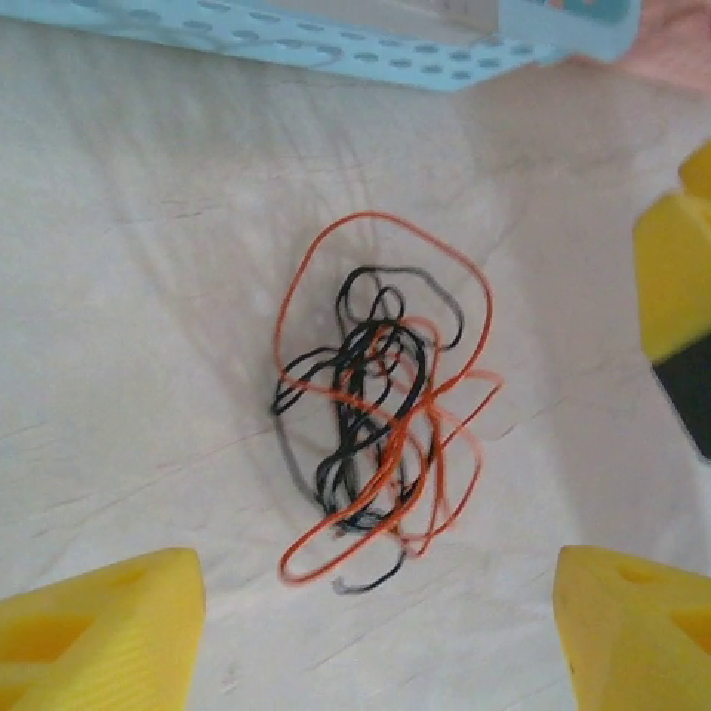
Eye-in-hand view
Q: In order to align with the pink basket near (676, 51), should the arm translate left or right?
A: Right.
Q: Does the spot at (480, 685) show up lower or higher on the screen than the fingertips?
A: Lower.
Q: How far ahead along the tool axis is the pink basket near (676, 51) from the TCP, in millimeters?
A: 236 mm.
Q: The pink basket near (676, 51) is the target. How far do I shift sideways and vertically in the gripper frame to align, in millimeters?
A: 141 mm right, 83 mm up.
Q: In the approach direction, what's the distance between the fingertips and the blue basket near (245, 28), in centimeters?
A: 12.7 cm.
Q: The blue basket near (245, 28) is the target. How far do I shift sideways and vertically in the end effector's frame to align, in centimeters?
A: 3.8 cm left, 8.5 cm up.
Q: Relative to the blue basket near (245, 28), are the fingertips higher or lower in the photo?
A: Lower.
